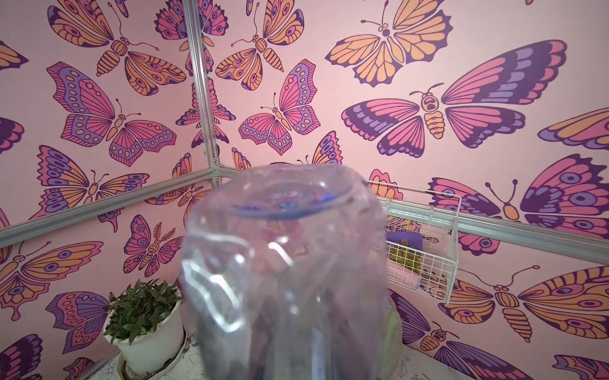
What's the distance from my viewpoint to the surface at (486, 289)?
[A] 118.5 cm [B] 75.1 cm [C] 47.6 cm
[C]
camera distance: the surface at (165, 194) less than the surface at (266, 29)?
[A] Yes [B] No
[B]
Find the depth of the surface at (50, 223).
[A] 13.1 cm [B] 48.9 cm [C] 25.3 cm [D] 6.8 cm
[B]
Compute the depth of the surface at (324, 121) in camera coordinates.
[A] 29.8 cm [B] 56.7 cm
[B]
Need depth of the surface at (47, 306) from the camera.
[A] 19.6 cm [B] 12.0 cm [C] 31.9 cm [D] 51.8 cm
[D]
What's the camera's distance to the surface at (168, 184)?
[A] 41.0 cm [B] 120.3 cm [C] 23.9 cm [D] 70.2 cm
[D]
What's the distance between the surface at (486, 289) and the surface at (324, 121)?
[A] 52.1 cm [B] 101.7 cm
[A]
